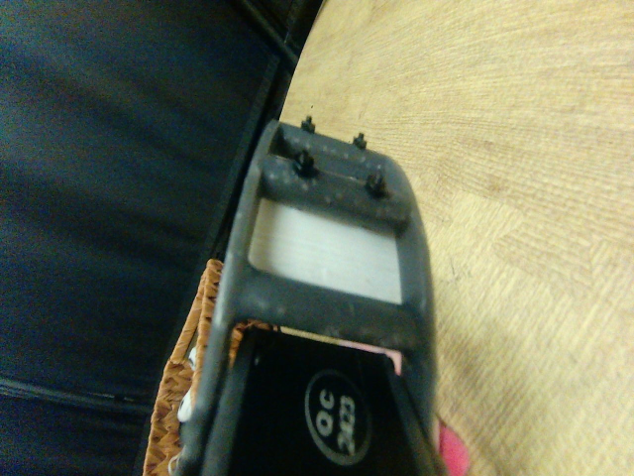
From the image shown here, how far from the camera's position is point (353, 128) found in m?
0.270

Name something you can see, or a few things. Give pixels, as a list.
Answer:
- basket (189,368)
